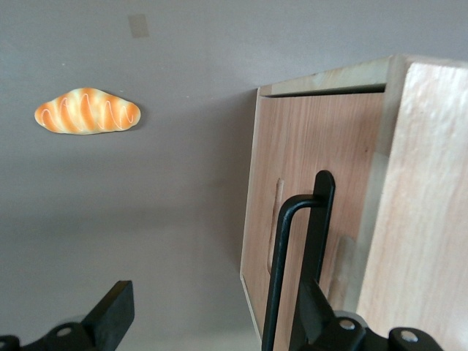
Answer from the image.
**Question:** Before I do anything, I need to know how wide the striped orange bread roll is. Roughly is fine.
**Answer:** about 6 cm

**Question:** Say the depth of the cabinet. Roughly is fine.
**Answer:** about 16 cm

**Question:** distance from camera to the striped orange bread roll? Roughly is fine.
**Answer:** about 38 cm

